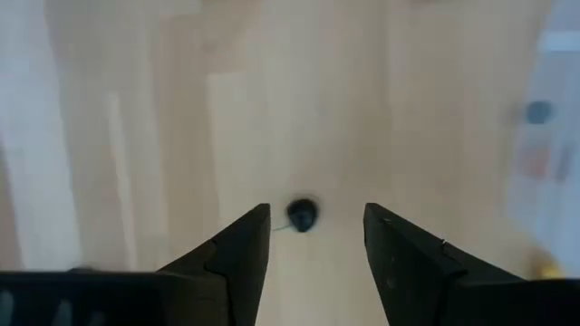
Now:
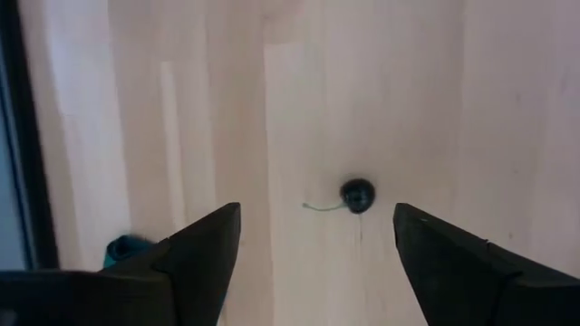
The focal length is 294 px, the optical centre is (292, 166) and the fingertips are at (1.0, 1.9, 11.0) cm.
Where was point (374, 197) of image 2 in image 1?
[319, 216]
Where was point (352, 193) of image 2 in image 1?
[297, 213]
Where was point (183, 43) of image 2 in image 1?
[129, 75]
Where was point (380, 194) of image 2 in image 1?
[324, 212]
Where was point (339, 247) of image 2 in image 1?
[288, 266]
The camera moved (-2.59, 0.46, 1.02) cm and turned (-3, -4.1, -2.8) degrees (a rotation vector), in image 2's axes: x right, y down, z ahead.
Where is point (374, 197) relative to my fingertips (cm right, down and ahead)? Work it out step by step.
Same point in image 1: (319, 216)
Lens distortion: small
With the camera's turn undone = (319, 216) rotated by (3, 4.1, 2.8) degrees = (338, 202)
Disparity in x = 338 - 374 = -36 px
Pixels from centre = 338 - 292 = 46 px
Depth = (focal length · move right - pixels from centre · move ahead) / disparity = (294 · (-2.59) - 46 · 1.02) / (-36) = (-761.46 - 46.92) / (-36) = -808.38 / (-36) = 22.5 cm
Right of the camera = (x - centre x) · depth / focal length = (374 - 292) · 22.5 / 294 = 6.3 cm
Down from the camera = (y - centre y) · depth / focal length = (197 - 166) · 22.5 / 294 = 2.4 cm
Offset = (right, down, depth) - fingertips = (6.3, 2.4, 22.5) - (1.0, 1.9, 11.0) = (5.3, 0.5, 11.5) cm
Is that point where the fingertips would close? no
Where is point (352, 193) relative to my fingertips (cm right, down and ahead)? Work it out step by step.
Same point in image 1: (297, 213)
Lens distortion: small
With the camera's turn undone = (297, 213) rotated by (3, 4.1, 2.8) degrees = (316, 198)
Disparity in x = 316 - 352 = -36 px
Pixels from centre = 316 - 292 = 24 px
Depth = (focal length · move right - pixels from centre · move ahead) / disparity = (294 · (-2.59) - 24 · 1.02) / (-36) = (-761.46 - 24.48) / (-36) = -785.94 / (-36) = 21.8 cm
Right of the camera = (x - centre x) · depth / focal length = (352 - 292) · 21.8 / 294 = 4.4 cm
Down from the camera = (y - centre y) · depth / focal length = (193 - 166) · 21.8 / 294 = 2.0 cm
Offset = (right, down, depth) - fingertips = (4.4, 2.0, 21.8) - (1.0, 1.9, 11.0) = (3.4, 0.1, 10.8) cm
Is that point where the fingertips would close? no
